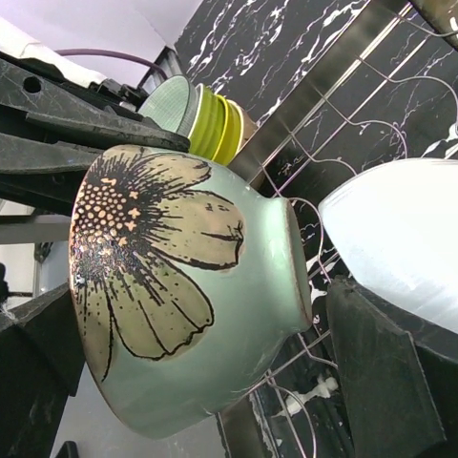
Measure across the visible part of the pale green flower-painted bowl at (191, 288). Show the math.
Real size ≈ 9.2 cm
Edges: (162, 150), (216, 411)
Apparent size = √((216 − 162)² + (411 − 150)²) = 267 px
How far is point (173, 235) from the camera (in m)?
0.127
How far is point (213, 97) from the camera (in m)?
0.382
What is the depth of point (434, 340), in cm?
8.4
